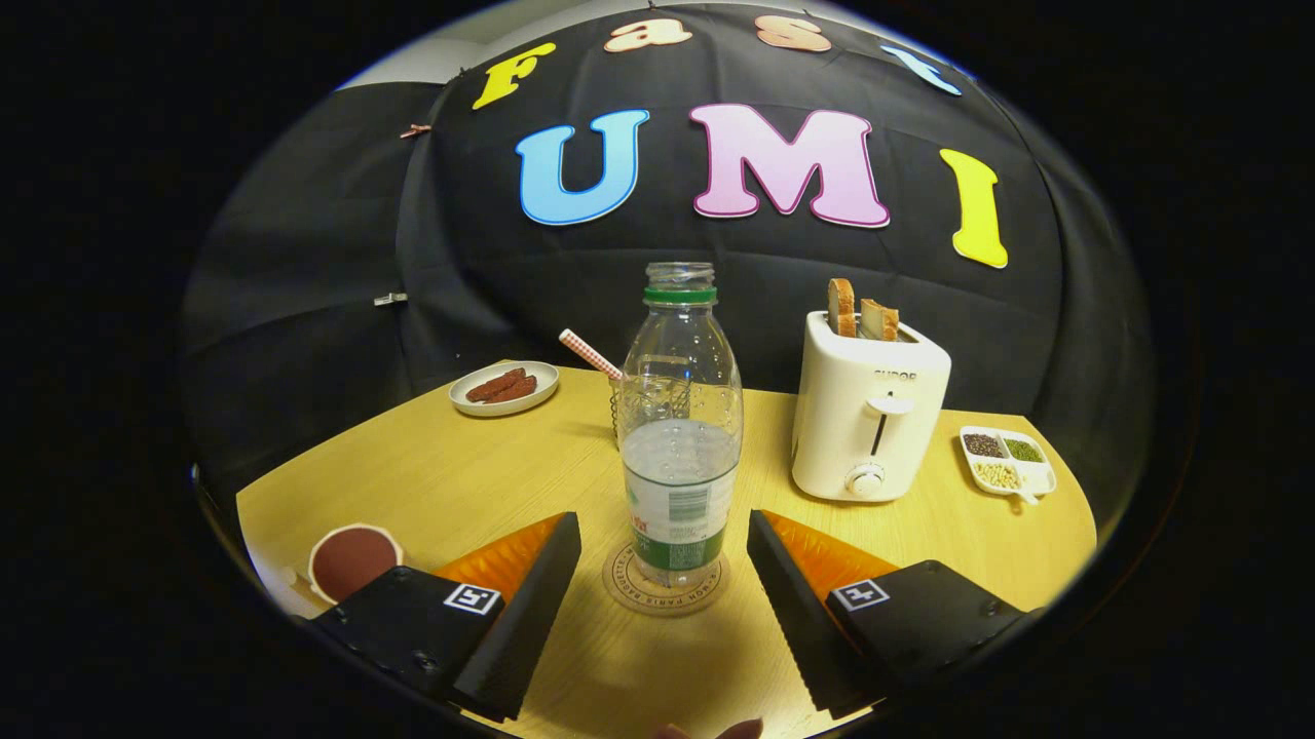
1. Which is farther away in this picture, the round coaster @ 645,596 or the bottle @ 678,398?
The farther one is the round coaster.
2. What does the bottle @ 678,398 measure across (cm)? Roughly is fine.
About 6 centimeters.
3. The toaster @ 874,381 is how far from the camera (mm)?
Depth: 220 millimeters.
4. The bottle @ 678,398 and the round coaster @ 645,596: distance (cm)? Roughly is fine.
It's about 17 centimeters.
